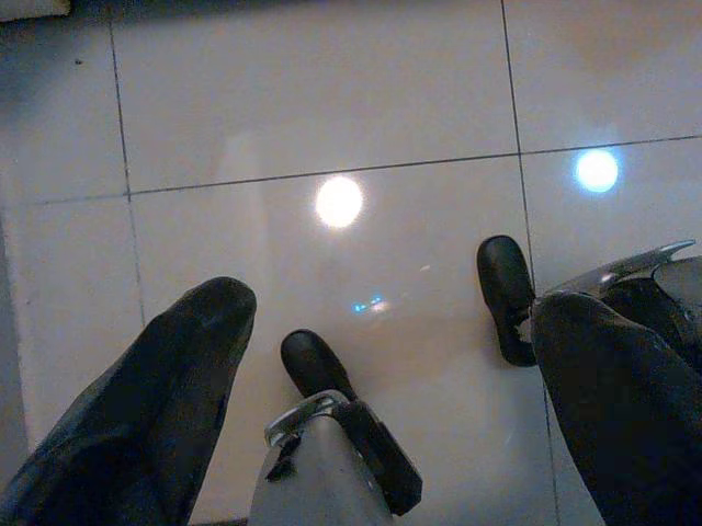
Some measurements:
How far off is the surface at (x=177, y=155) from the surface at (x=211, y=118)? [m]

Around 0.070 m, point to point.

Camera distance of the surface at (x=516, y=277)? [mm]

Maybe 617 mm.

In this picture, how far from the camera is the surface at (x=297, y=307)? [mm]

636 mm, roughly.

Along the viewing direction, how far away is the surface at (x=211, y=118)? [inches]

About 24.7 in from the camera.

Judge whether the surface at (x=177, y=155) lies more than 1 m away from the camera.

No.

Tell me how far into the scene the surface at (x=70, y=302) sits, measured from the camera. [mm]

Maybe 629 mm.

